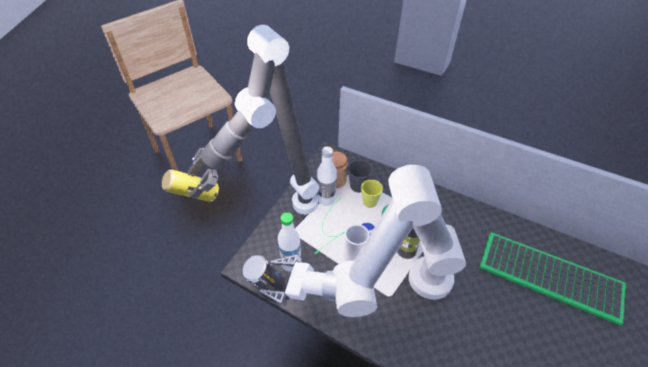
the mug at (356, 237) vs the can at (263, 274) closest = can
the keyboard at (555, 277) depth value (inches) = 49.2
distance camera to the cup at (371, 189) (inches) = 55.9
pixel (131, 172) depth estimate (inches) = 98.1
pixel (349, 266) camera distance (inches) = 40.0
pixel (401, 180) depth value (inches) = 36.5
